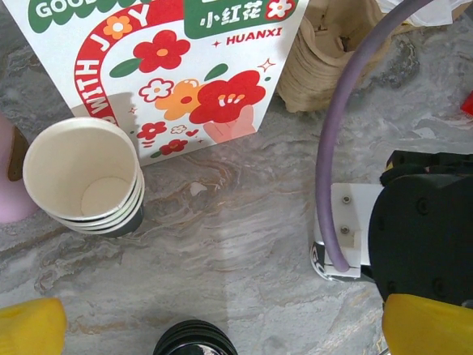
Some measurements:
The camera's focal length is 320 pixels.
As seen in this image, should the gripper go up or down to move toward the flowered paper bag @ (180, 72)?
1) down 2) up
2
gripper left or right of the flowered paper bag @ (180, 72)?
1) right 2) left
1
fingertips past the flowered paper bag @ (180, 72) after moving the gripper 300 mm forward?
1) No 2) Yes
2
